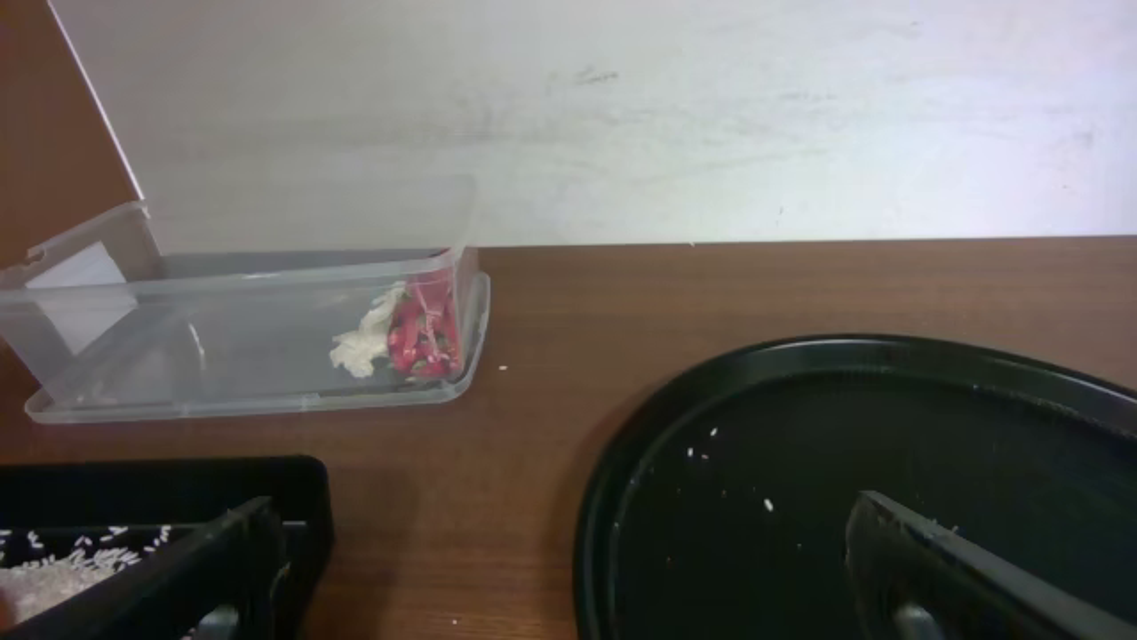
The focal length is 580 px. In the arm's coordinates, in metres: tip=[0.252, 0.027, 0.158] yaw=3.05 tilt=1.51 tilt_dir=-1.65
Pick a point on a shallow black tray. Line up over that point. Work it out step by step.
Shallow black tray: pixel (969, 429)
Spot straight below the gripper: below the picture
Error right in the picture ≈ 0.233 m
Error up in the picture ≈ 0.205 m
Picture right, in the arm's axes = (cos(yaw), sin(yaw)) = (cos(3.05), sin(3.05)) = (-0.996, 0.091)
Picture up, in the arm's axes = (-sin(yaw), cos(yaw)) = (-0.091, -0.996)
Move = error right × picture right + error up × picture up = 0.233 × (-0.996, 0.091) + 0.205 × (-0.091, -0.996) = (-0.251, -0.183) m
Target = tip + move = (0.252, 0.027) + (-0.251, -0.183) = (0.001, -0.156) m
Length of the move = √((-0.251)² + (-0.183)²) = 0.311 m
Lined up already (within 0.02 m)? 0.311 ≥ 0.02, so no
